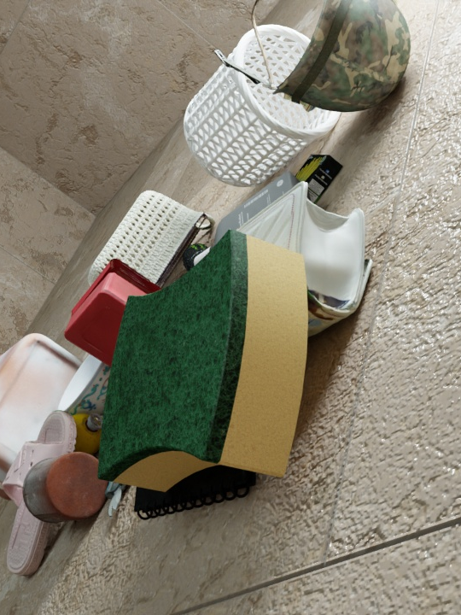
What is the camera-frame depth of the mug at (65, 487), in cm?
106.5
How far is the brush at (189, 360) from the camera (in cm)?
72.5
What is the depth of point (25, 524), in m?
1.103
